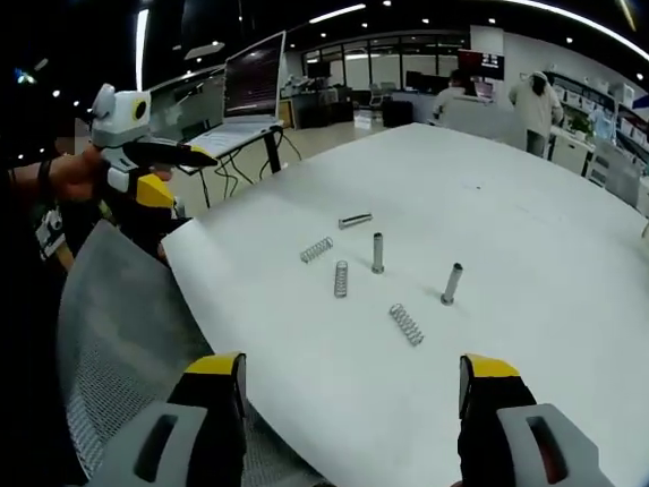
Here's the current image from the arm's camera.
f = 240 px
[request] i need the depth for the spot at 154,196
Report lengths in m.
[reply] about 0.184 m
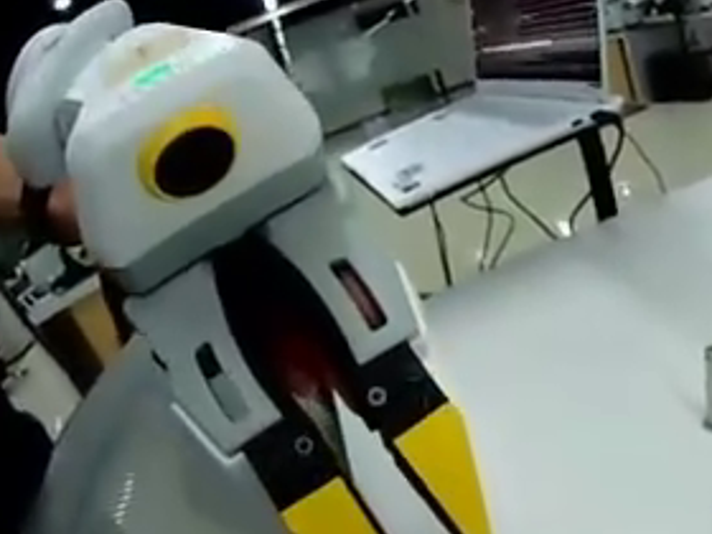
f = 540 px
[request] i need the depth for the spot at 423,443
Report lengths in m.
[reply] about 0.140 m
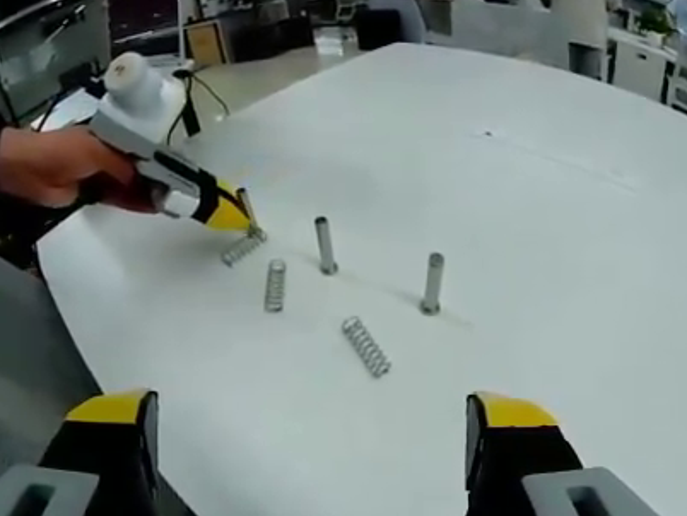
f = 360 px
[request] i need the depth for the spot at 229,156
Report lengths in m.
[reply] about 0.541 m
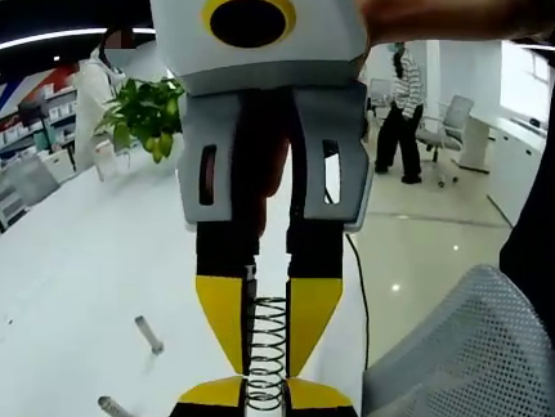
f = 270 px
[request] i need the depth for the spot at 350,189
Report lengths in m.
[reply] about 0.106 m
